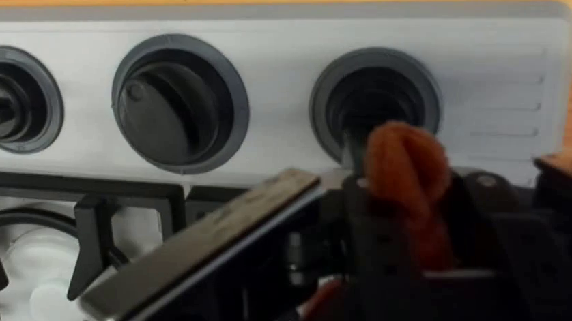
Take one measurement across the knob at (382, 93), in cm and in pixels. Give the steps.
True size ~ 4.7 cm
Opposite edges: (310, 118), (431, 78)
Size in pixels = sqrt((431 - 310)**2 + (118 - 78)**2) = 127 px
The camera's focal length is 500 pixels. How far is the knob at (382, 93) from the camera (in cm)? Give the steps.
Distance = focal length * true size / size in pixels = 500 * 4.7 / 127 = 18.5 cm
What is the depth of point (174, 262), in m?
0.097
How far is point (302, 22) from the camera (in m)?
0.181
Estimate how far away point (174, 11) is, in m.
0.195
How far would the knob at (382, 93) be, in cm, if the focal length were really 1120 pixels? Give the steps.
Distance = focal length * true size / size in pixels = 1120 * 4.7 / 127 = 41.4 cm
